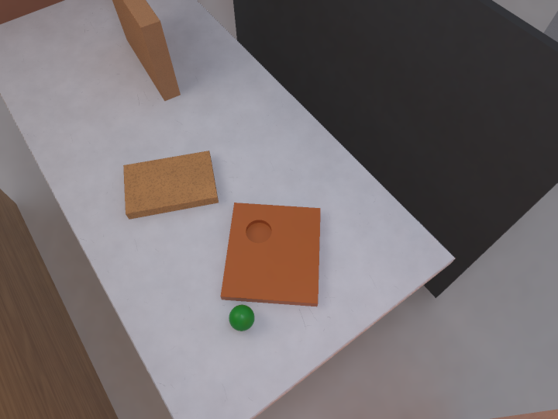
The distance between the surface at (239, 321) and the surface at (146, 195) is 12.4 inches.
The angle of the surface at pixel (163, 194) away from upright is 90 deg.
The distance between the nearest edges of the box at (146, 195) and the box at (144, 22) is 7.1 inches.
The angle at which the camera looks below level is 60 deg.
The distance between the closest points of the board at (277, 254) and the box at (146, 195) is 1.3 inches.
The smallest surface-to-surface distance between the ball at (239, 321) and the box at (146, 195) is 8.7 inches.
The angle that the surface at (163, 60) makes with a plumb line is 0 deg.
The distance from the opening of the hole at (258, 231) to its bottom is 0.5 inches.
